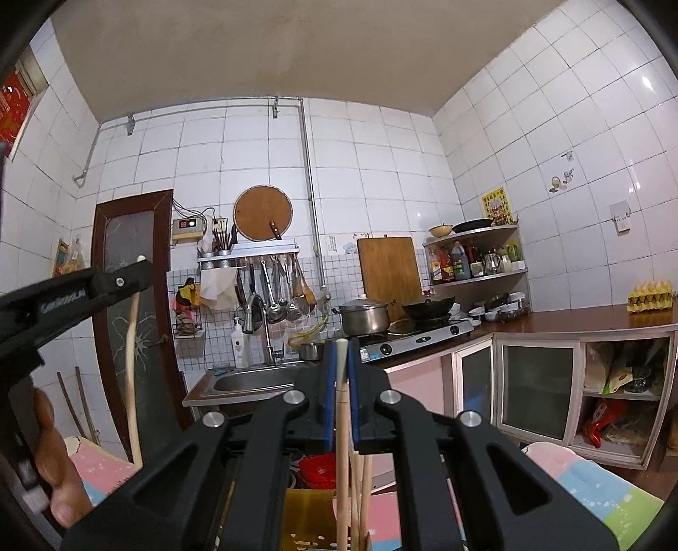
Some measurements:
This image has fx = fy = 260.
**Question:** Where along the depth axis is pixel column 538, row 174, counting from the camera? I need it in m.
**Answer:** 1.28 m

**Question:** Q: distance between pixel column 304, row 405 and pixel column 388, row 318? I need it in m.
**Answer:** 1.20 m

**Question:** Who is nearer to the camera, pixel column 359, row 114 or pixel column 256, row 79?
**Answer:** Pixel column 256, row 79

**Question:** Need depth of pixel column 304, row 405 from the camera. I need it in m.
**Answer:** 0.07 m

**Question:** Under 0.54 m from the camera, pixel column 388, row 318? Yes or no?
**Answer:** No

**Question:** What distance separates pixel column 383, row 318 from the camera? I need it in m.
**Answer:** 1.23 m

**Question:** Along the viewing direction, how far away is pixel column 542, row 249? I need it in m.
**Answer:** 1.37 m

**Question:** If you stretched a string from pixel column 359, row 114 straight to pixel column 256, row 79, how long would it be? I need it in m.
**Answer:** 0.92 m

